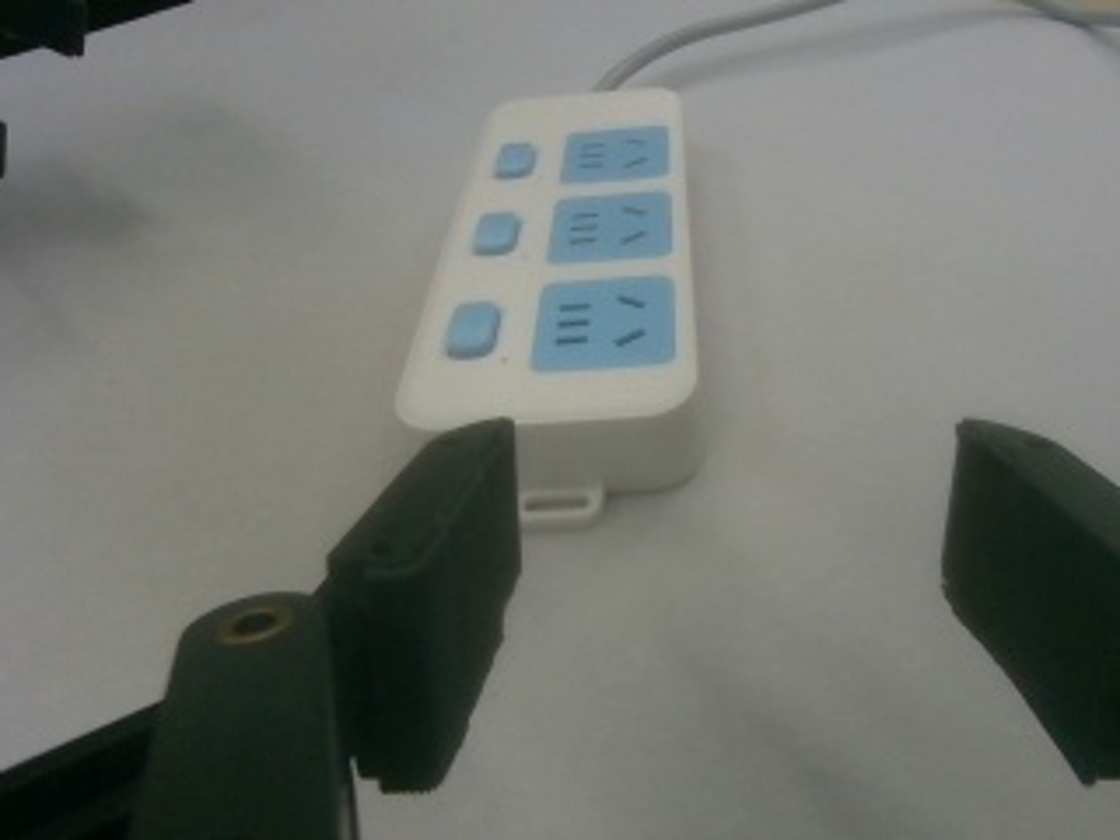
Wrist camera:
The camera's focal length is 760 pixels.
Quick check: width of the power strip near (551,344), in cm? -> 7.0
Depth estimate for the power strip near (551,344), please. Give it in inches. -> 7.2
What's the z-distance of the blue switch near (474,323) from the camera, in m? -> 0.186
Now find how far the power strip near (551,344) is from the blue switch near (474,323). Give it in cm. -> 2.1
